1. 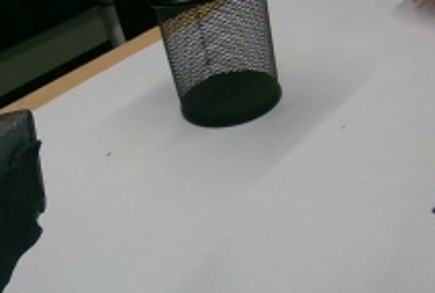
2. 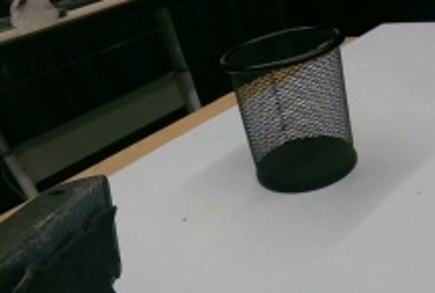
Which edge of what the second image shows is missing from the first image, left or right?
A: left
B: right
A
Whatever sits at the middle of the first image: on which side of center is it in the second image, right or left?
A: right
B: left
A
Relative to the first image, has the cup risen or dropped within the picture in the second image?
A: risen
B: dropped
B
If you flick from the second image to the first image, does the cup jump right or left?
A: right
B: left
B
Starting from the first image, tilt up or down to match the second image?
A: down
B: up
B
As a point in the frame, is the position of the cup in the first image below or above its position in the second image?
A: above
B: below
A
